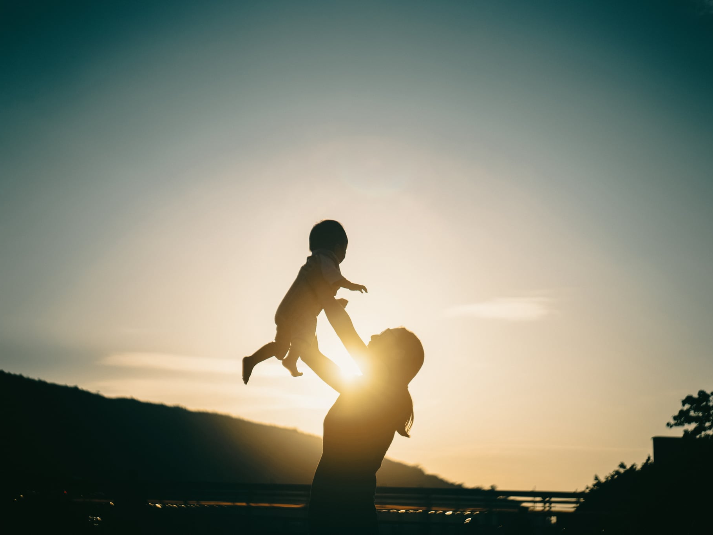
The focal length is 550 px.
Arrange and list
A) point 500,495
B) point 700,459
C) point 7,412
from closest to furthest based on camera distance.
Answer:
point 700,459 < point 500,495 < point 7,412

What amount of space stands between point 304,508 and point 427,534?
9.66 ft

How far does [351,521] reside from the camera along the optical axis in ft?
8.54

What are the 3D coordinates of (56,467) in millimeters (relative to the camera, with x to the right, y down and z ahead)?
(-23532, 15754, 43297)

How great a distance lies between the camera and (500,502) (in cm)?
1338

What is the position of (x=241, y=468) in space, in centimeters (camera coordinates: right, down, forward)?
(-1459, 2577, 6996)

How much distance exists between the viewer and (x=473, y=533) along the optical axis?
1181cm

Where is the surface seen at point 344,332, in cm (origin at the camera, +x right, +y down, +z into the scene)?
(-5, 29, 242)

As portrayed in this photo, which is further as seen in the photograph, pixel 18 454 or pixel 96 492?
pixel 18 454

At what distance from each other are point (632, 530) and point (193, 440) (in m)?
71.0

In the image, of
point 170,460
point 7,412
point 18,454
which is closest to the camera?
point 18,454

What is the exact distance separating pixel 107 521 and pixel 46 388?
63.1 metres

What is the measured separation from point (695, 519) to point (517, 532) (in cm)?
481

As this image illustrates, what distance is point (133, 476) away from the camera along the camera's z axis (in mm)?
8086

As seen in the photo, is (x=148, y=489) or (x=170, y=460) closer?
(x=148, y=489)

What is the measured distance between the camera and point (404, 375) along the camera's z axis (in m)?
2.89

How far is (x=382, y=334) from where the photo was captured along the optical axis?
9.55 ft

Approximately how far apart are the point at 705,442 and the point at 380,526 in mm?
8061

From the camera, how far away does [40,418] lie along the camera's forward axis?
56061mm

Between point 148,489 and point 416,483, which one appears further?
point 416,483

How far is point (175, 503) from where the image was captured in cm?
1106

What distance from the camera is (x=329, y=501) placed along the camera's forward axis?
261 cm

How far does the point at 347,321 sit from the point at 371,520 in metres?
1.04
